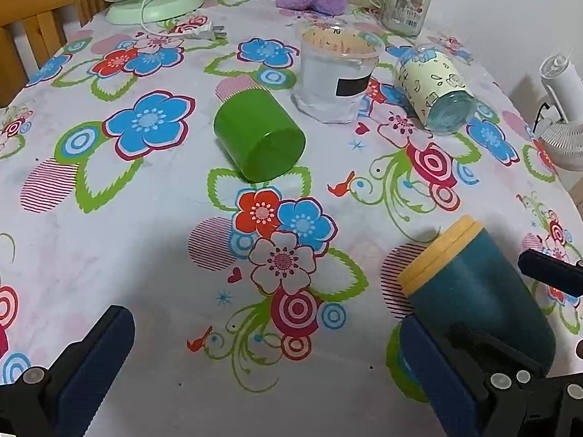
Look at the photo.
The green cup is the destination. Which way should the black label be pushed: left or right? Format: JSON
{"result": "left"}
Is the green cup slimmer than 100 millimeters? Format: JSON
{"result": true}
